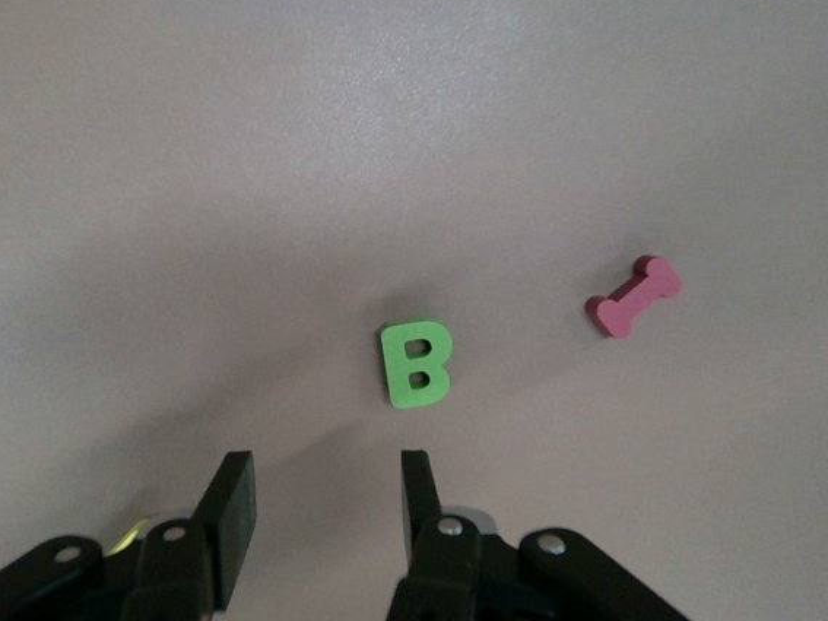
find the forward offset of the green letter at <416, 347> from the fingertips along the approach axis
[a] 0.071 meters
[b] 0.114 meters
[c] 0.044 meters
c

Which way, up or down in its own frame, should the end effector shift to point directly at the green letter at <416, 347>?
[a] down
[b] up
b

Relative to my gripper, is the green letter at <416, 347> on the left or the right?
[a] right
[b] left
a

